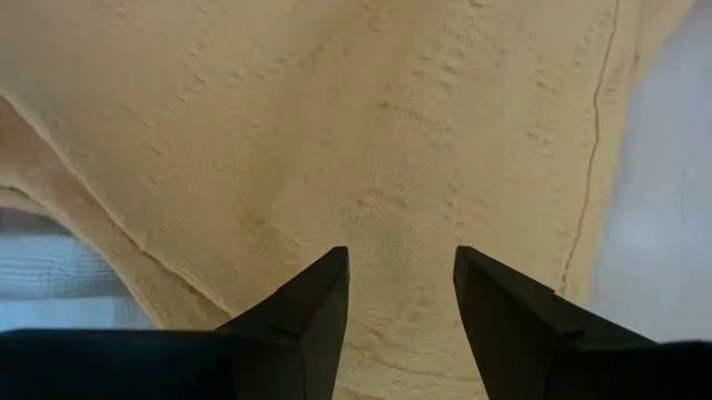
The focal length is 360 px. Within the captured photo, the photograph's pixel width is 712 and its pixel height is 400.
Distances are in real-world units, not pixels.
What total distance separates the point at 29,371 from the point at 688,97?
28.5 centimetres

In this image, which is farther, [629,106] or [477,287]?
[629,106]

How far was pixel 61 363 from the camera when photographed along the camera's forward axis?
0.119ft

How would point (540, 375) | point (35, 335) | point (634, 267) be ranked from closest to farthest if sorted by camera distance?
point (35, 335)
point (540, 375)
point (634, 267)

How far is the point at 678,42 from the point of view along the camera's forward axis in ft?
0.68

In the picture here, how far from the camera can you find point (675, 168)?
19.2cm

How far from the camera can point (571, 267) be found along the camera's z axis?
17.6 cm

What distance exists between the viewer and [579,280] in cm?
17.3

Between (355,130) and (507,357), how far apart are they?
119 mm

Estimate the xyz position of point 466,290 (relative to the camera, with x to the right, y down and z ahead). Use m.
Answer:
(0.028, 0.023, 0.094)

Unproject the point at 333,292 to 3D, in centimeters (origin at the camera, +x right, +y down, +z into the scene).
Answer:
(-0.6, 1.9, 7.8)

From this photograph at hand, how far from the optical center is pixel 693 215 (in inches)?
7.47

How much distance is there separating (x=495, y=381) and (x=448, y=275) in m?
0.09

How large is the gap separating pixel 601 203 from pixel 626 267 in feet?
0.11

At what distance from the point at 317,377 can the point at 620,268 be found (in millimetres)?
176

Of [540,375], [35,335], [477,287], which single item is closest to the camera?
[35,335]

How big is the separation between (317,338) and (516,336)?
0.04 metres

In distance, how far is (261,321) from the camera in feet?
0.20

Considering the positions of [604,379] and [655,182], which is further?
[655,182]

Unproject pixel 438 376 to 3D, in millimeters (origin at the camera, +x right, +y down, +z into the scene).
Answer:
(36, 77, 160)

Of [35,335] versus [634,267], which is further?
[634,267]

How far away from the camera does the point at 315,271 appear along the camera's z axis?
86 mm

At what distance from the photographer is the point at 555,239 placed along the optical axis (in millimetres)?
181
